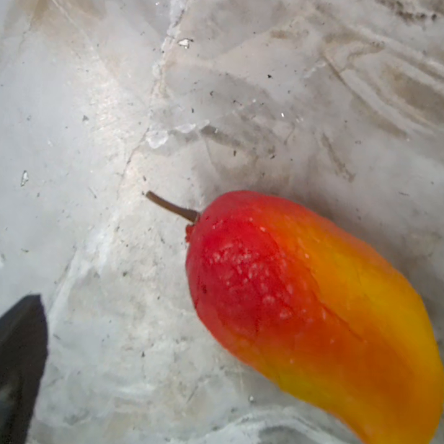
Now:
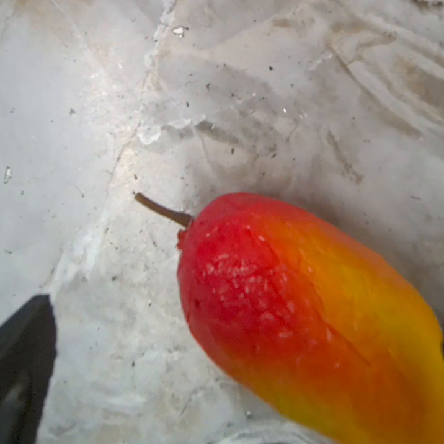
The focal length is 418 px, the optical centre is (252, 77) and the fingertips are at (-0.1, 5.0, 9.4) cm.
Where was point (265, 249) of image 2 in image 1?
[266, 238]
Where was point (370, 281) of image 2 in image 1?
[361, 268]
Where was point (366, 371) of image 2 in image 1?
[358, 345]
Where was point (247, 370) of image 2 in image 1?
[250, 349]
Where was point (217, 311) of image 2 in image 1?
[224, 296]
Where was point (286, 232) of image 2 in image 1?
[285, 224]
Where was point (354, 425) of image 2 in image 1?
[348, 395]
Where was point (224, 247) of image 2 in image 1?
[228, 237]
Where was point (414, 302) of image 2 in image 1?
[403, 288]
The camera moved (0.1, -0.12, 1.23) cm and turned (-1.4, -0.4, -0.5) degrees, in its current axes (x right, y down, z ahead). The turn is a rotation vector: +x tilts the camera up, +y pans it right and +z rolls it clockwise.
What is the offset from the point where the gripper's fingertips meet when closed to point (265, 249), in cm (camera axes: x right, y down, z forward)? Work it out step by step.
Same point in image 1: (266, 238)
Lens distortion: small
Without the rotation = (266, 238) rotated by (1.4, 0.4, 0.5) degrees = (267, 227)
Parallax in y = 227 - 249 = -22 px
Pixels from centre = 227 - 77 = 150 px
Depth = (focal length * move down - pixels from centre * move ahead) / parallax = (418 * (-0.12) - 150 * 1.23) / (-22) = (-50.16 - 184.5) / (-22) = -234.66 / (-22) = 10.7 cm
Right of the camera ≈ 0.3 cm
Down from the camera ≈ 4.1 cm
Offset = (right, down, depth) - fingertips = (0.3, 4.1, 10.7) - (-0.1, 5.0, 9.4) = (0.4, -0.9, 1.3) cm
Between the fingers? maybe
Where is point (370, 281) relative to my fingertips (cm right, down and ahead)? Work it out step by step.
Same point in image 1: (361, 268)
Lens distortion: small
Without the rotation = (361, 268) rotated by (1.4, 0.4, 0.5) degrees = (361, 257)
Parallax in y = 257 - 281 = -24 px
Pixels from centre = 257 - 77 = 180 px
Depth = (focal length * move down - pixels from centre * move ahead) / parallax = (418 * (-0.12) - 180 * 1.23) / (-24) = (-50.16 - 221.4) / (-24) = -271.56 / (-24) = 11.3 cm
Right of the camera ≈ 3.2 cm
Down from the camera ≈ 5.2 cm
Offset = (right, down, depth) - fingertips = (3.2, 5.2, 11.3) - (-0.1, 5.0, 9.4) = (3.3, 0.2, 1.9) cm
Between the fingers? no
